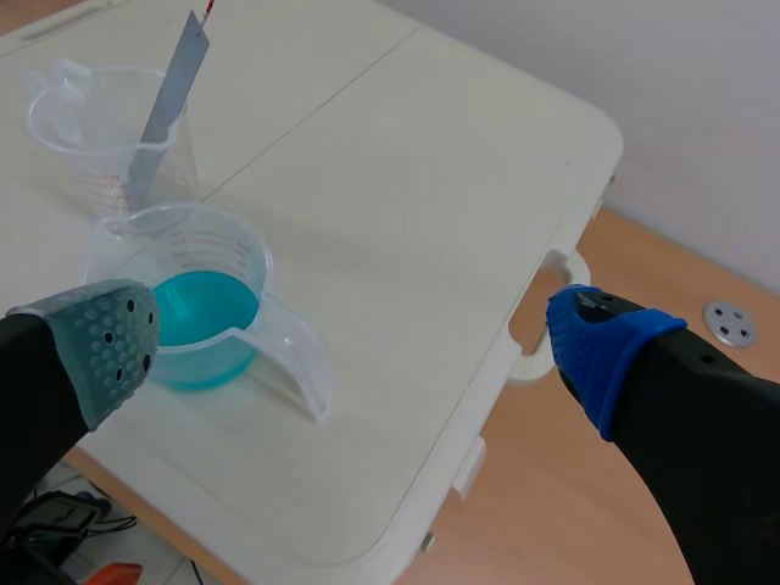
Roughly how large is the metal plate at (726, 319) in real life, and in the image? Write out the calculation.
Actual size ≈ 8.0 cm
Edge pixels: (704, 311), (755, 336)
Size in the image = √((755 − 704)² + (336 − 311)²) = 57 px
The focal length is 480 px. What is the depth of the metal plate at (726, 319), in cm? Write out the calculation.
Distance = focal length × actual size / size in the image = 480 × 8.0 / 57 = 67.4 cm
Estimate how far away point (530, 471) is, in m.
0.538
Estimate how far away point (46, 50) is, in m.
0.449
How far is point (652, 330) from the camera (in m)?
0.083
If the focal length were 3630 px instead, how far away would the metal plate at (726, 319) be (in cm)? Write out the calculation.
Distance = focal length × actual size / size in the image = 3630 × 8.0 / 57 = 509.5 cm
